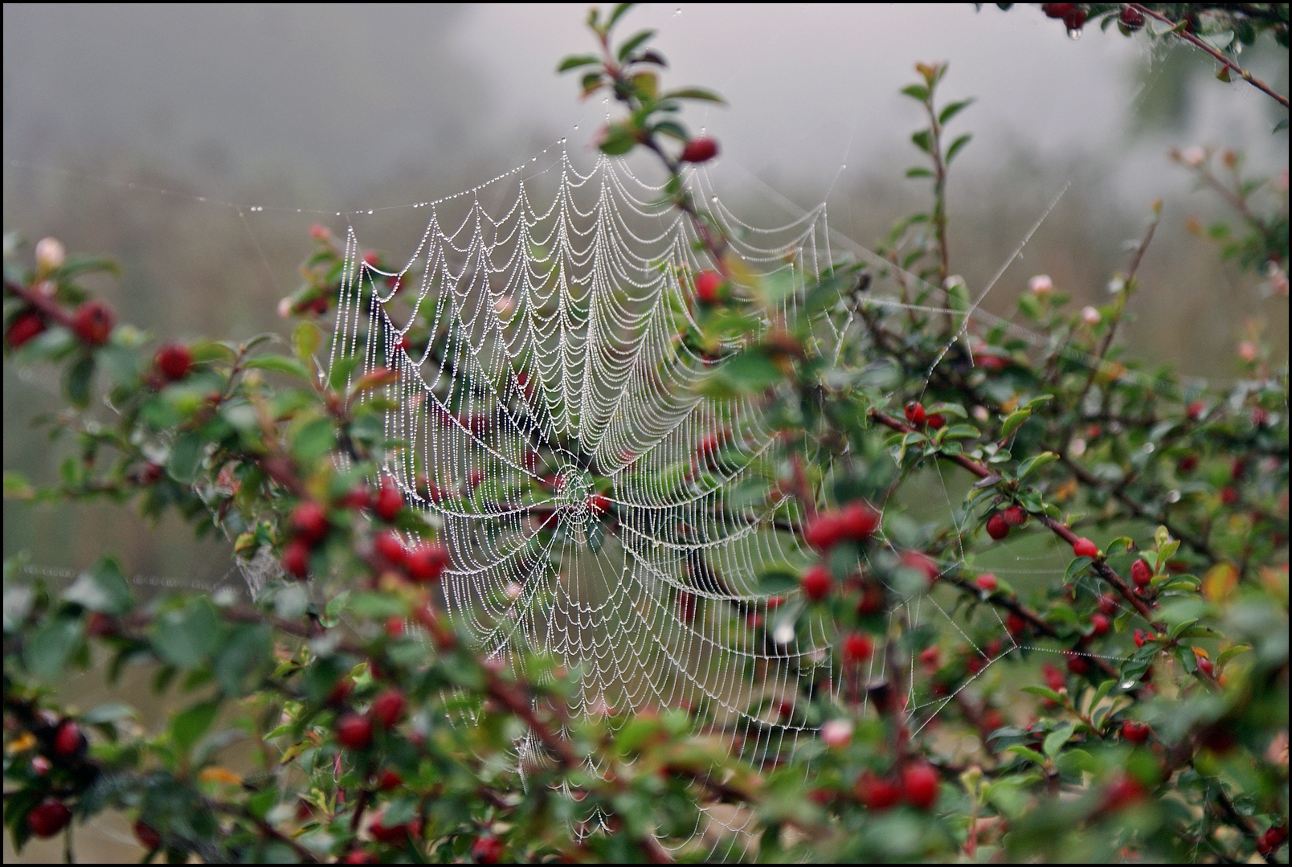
How far is the cluster of red berries located at (899, 788) from where the picture was taken? -> It's about 27.7 centimeters away.
What does the cluster of red berries located at (899, 788) measure lengthwise? -> 2.0 centimeters or so.
